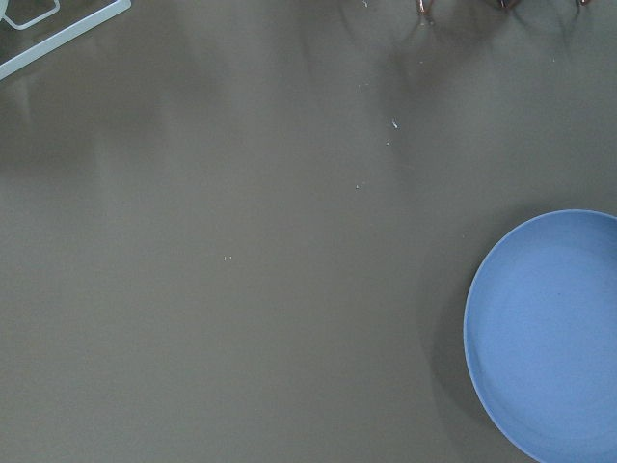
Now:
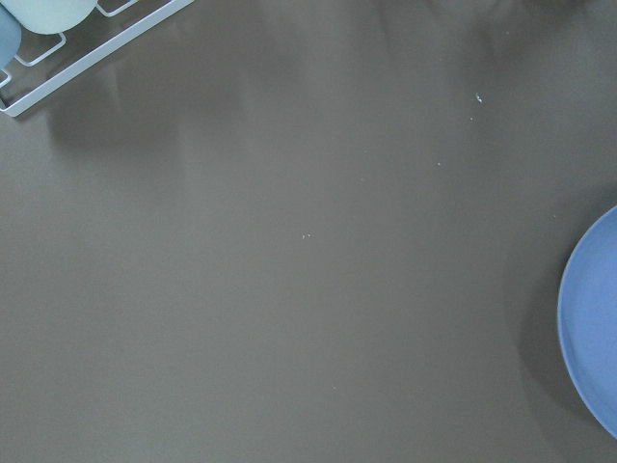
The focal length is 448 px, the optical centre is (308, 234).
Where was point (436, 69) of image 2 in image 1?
[354, 95]
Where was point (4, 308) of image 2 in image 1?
out of view
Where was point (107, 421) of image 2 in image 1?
out of view
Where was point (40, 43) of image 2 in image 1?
out of view
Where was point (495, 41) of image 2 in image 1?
[409, 70]
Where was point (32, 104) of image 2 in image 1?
out of view
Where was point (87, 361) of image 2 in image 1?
out of view
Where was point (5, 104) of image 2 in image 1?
out of view
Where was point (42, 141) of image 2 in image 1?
out of view
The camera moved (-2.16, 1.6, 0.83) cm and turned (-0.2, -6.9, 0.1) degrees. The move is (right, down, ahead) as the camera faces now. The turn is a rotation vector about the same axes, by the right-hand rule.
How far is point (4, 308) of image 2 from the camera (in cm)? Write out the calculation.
Same point in image 1: out of view, so can't triangulate
Depth ~ 38.7 cm
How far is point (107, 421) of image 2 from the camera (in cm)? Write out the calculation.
Same point in image 1: out of view, so can't triangulate
Depth ~ 37.1 cm
